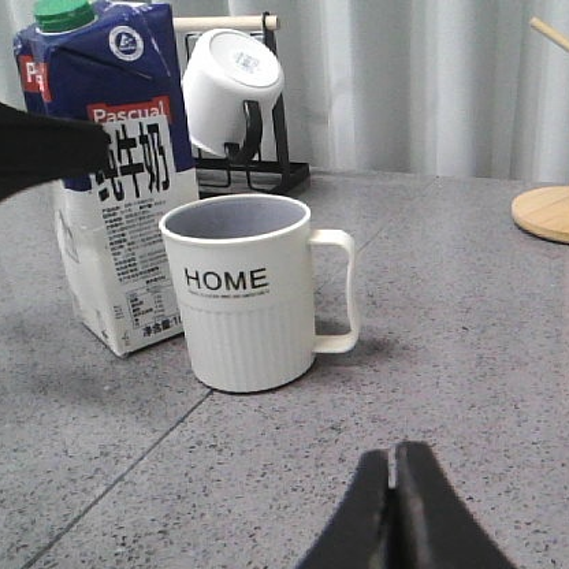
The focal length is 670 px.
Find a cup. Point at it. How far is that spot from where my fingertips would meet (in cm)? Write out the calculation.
Where the fingertips would meet: pixel (401, 497), depth ≈ 11.7 cm
Cup: pixel (238, 249), depth ≈ 34.5 cm
Ahead = object depth − fingertip depth = 34.5 − 11.7 = 22.8 cm
Right of the fingertips ≈ -7.8 cm
Down from the fingertips ≈ -6.4 cm
Total distance = √(ahead² + right² + down²) = √(22.8² + (-7.8)² + (-6.4)²) = 24.9 cm
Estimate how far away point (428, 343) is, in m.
0.441
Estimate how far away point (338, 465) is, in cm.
33.6
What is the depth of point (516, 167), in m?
0.809
